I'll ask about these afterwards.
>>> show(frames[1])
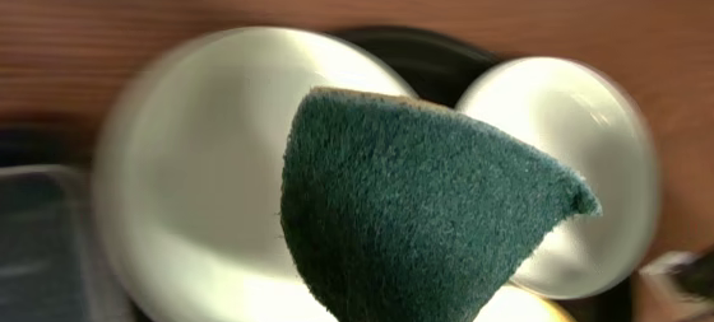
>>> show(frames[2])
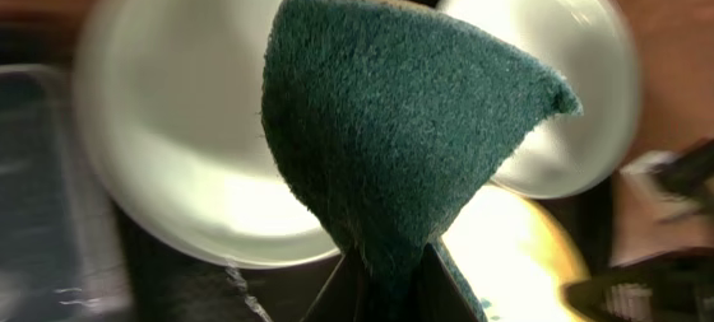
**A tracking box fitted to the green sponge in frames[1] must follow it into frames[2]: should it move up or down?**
Up.

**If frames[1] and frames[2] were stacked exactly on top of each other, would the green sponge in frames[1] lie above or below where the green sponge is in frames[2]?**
Below.

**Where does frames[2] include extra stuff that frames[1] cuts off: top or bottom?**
Bottom.

